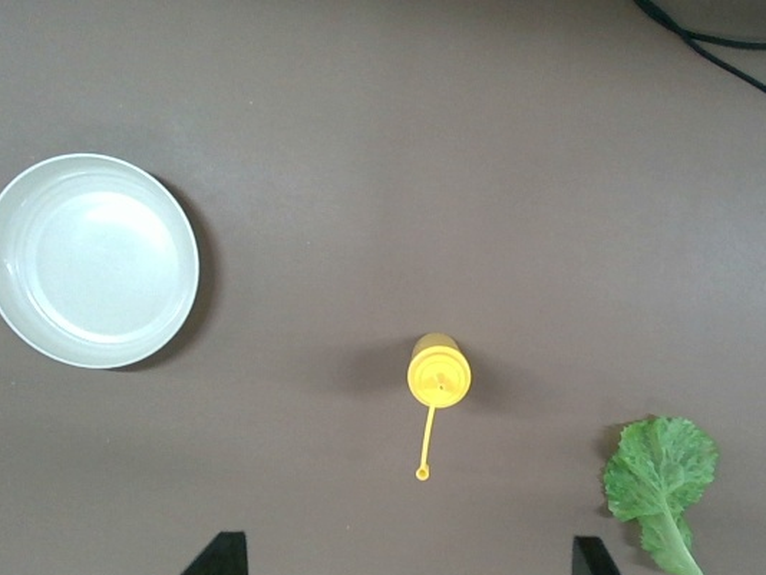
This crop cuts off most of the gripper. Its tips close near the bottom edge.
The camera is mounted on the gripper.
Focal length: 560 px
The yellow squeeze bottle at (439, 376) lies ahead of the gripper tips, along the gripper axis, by 247 millimetres.
